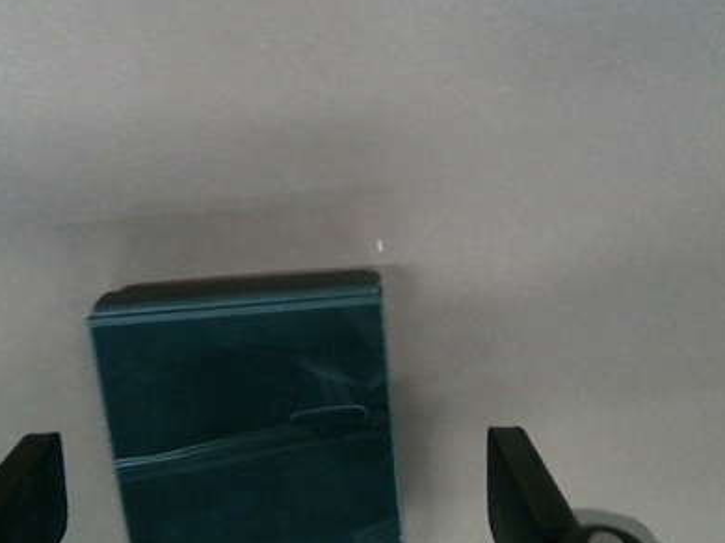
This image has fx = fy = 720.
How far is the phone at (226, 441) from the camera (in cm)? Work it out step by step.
Actual size ≈ 7.0 cm
Edge pixels: (112, 451), (391, 427)
Size in pixels = √((391 − 112)² + (451 − 427)²) = 280 px
Distance = focal length × actual size / size in pixels = 720 × 7.0 / 280 = 18.0 cm
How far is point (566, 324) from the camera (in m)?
0.18
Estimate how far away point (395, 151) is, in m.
0.18
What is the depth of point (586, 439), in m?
0.19
